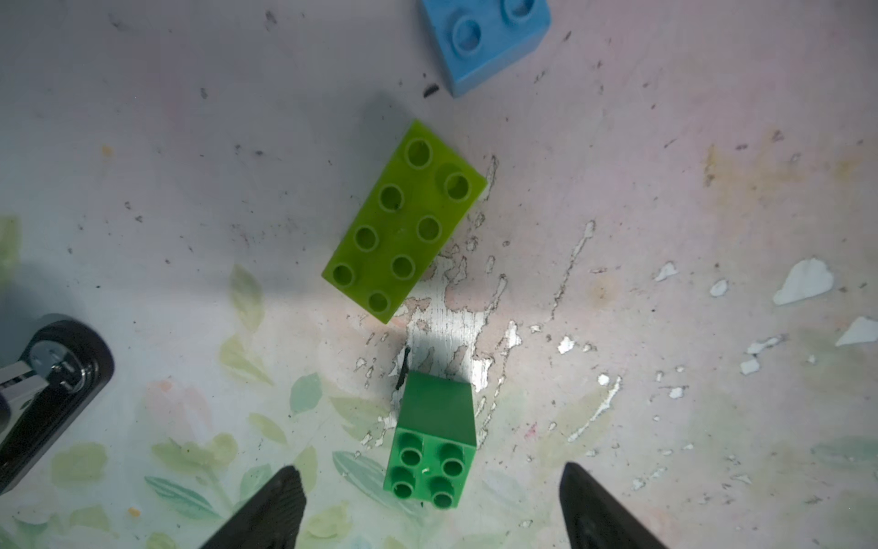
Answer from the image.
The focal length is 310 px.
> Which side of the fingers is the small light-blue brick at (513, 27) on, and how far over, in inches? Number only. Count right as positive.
+1.0
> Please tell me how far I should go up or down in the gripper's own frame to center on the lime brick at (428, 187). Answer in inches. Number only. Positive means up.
+2.8
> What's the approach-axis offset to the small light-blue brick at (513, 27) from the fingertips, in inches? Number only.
2.0
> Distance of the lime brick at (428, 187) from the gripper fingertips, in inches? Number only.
3.4
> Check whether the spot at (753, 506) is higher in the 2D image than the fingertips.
no
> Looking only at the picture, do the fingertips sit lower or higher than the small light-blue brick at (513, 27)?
lower
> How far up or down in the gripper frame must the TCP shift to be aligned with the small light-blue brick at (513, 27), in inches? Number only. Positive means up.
+4.4
